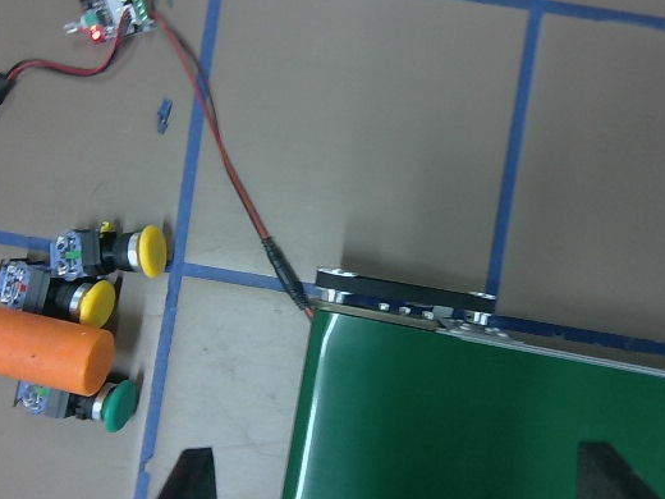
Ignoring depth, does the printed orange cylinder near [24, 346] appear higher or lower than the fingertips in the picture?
higher
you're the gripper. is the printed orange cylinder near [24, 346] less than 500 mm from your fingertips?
yep
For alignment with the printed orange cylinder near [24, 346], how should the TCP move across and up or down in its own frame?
left 227 mm, down 36 mm
